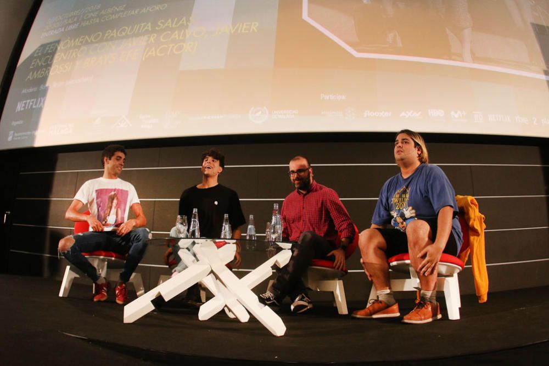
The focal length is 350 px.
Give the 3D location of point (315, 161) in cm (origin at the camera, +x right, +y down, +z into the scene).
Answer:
(38, -20, 317)

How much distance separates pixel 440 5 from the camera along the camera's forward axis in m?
3.25

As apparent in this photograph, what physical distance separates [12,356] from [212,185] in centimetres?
162

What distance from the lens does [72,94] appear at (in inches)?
138

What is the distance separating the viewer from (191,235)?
2.00 m

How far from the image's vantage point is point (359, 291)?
2.96m

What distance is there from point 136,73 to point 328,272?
8.57ft

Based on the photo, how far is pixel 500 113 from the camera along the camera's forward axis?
3.05 m

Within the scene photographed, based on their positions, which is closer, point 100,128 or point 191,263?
point 191,263

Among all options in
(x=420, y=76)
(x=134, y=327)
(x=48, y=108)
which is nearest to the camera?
(x=134, y=327)

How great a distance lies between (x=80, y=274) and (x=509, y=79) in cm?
392

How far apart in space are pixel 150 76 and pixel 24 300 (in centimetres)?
211

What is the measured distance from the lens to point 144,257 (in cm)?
331

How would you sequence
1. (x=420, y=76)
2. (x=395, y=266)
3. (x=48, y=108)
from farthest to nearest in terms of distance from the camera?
(x=48, y=108)
(x=420, y=76)
(x=395, y=266)

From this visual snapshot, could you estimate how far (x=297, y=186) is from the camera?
7.61ft

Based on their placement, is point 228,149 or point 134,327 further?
point 228,149

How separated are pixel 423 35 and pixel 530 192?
180 cm

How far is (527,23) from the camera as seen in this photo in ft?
11.1

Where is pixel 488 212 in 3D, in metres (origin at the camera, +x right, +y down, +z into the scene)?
(1.96, 0.27, 3.17)

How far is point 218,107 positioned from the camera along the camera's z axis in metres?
3.10

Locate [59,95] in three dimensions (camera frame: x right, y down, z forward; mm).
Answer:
(-2231, -909, 3582)

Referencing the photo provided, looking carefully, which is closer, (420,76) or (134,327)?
(134,327)

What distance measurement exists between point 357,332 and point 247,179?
194 cm
